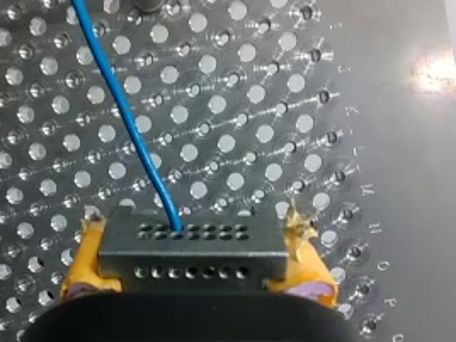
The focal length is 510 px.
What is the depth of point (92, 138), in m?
0.271
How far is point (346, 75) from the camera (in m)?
0.249
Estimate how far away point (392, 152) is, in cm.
25.2
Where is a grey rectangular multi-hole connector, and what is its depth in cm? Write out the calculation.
Location: (225, 254)
Edges: (101, 249), (285, 249)
Span in pixels = 285 - 101 = 184 px
True span ~ 4.4 cm
Depth = focal length * true span / span in pixels = 510 * 4.4 / 184 = 12.2 cm
